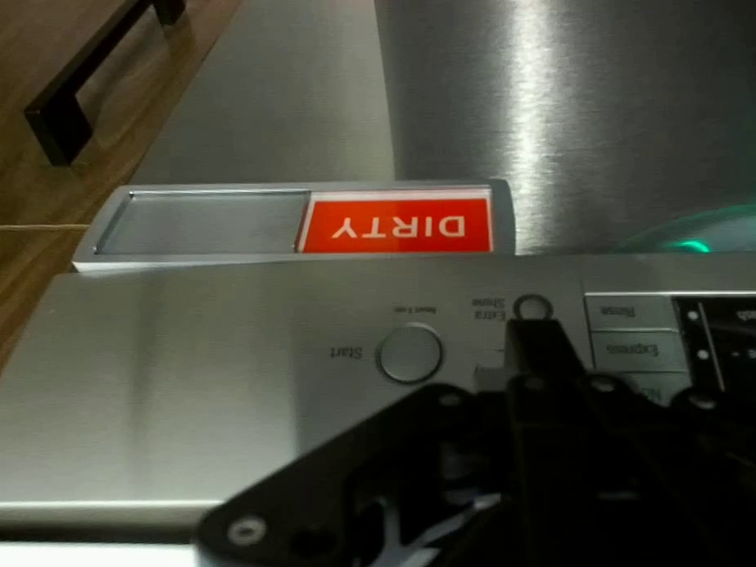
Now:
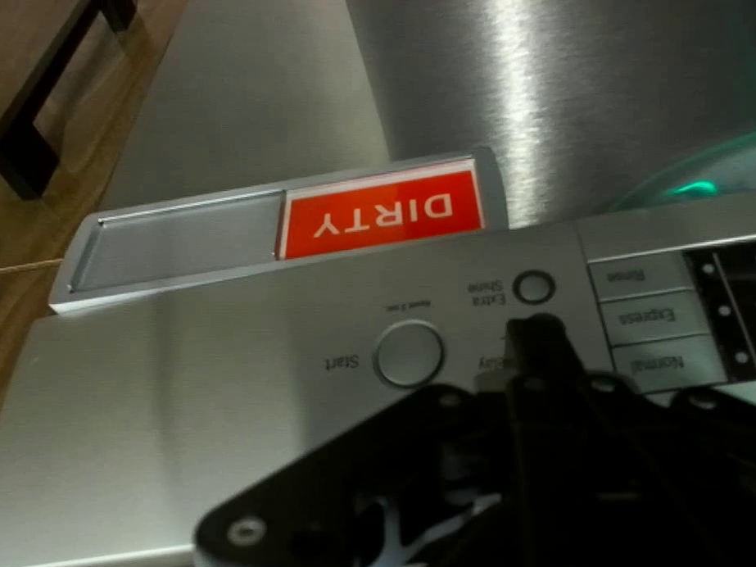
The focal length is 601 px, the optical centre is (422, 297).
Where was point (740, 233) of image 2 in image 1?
[725, 288]
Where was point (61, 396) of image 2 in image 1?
[73, 347]
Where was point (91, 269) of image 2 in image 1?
[116, 236]
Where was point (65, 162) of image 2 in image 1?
[97, 137]
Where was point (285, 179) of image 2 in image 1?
[310, 181]
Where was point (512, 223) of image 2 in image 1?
[518, 251]
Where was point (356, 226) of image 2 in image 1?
[373, 233]
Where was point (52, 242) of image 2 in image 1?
[75, 208]
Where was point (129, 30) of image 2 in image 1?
[175, 25]
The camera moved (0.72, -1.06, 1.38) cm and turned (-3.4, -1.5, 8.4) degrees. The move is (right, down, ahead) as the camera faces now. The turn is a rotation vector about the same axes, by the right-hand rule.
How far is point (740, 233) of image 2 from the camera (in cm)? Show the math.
Match in image 1: (725, 288)
Lens distortion: small
Without the rotation = (725, 288) rotated by (3.4, 1.5, -8.4) degrees = (739, 206)
Parallax in y = 206 − 233 = -27 px
Pixels from centre = 206 − 297 = -91 px
Depth = (focal length × move down − pixels from centre × move ahead) ÷ parallax = (601 × (-1.06) − (-91) × 1.38) ÷ (-27) = (-637.06 − (-125.58)) ÷ (-27) = -511.48 ÷ (-27) = 18.9 cm
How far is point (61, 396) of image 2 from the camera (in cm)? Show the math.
Match in image 1: (73, 347)
Lens distortion: small
Without the rotation = (73, 347) rotated by (3.4, 1.5, -8.4) degrees = (104, 359)
Parallax in x = 104 − 61 = 43 px
Pixels from centre = 104 − 422 = -318 px
Depth = (focal length × move right − pixels from centre × move ahead) ÷ parallax = (601 × 0.72 − (-318) × 1.38) ÷ 43 = (432.72 − (-438.84)) ÷ 43 = 871.56 ÷ 43 = 20.3 cm
